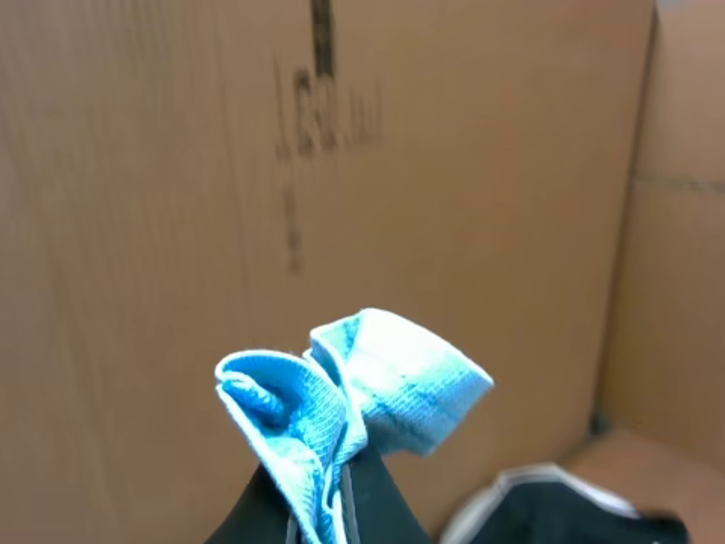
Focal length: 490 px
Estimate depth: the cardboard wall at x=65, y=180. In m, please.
In camera coordinates, the cardboard wall at x=65, y=180 has a depth of 0.291 metres.
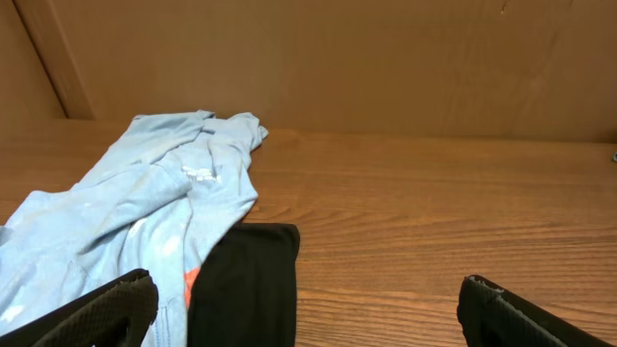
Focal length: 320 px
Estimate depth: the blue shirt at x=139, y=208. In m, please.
In camera coordinates, the blue shirt at x=139, y=208 has a depth of 0.314 metres.
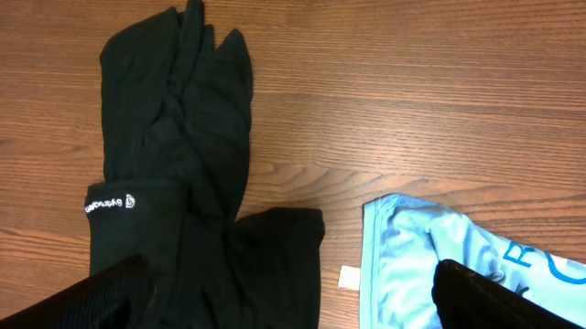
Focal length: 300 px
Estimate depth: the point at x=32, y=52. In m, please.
In camera coordinates, the point at x=32, y=52 has a depth of 0.402 metres.
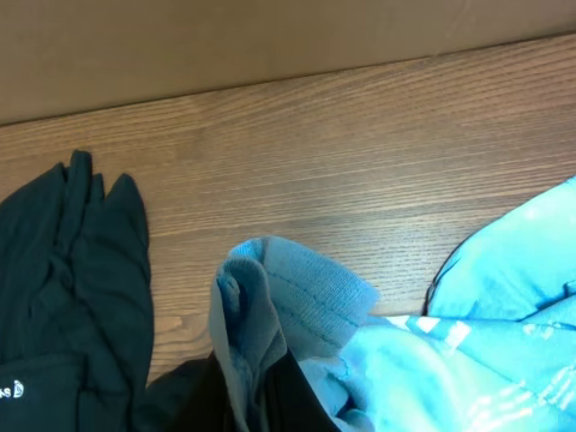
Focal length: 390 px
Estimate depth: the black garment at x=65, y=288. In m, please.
In camera coordinates, the black garment at x=65, y=288 has a depth of 0.387 metres.
